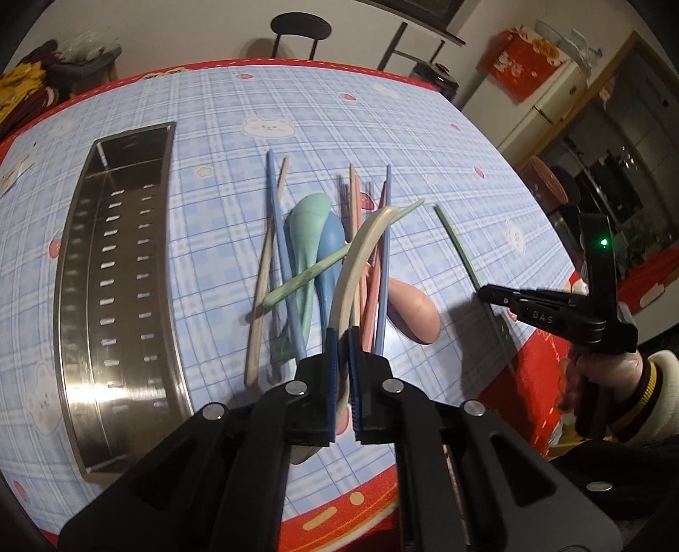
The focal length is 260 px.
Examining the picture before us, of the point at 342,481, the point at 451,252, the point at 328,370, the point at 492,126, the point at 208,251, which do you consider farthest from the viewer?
the point at 492,126

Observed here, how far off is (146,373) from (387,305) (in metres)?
0.199

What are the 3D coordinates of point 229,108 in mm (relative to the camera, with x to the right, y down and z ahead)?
(-147, -222, 274)

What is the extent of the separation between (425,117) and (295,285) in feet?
1.550

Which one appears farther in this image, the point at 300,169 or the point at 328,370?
the point at 300,169

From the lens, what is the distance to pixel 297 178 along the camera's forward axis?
0.253 metres

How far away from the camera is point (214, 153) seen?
234 mm

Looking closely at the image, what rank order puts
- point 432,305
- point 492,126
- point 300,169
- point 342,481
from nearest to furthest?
point 342,481, point 432,305, point 300,169, point 492,126

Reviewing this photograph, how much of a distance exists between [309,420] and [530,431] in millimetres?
319

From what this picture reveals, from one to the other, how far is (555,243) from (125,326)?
0.704 meters

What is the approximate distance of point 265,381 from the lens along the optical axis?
0.542ft

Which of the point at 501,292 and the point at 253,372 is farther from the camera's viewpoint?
the point at 501,292

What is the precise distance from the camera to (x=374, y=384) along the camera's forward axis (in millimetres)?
80

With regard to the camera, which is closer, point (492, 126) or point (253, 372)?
point (253, 372)

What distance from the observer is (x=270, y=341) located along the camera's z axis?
0.178 m

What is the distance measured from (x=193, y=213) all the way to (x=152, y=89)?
11.61 inches

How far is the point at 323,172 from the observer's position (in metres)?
0.269

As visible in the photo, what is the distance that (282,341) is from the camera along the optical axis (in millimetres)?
182

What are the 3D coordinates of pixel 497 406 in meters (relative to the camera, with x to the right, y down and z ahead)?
(0.166, 0.137, 0.214)

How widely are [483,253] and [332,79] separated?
40.8cm

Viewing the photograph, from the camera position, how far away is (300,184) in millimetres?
251

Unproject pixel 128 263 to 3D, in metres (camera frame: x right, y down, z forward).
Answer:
(-0.169, -0.009, 0.160)

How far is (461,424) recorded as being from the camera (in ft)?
0.200
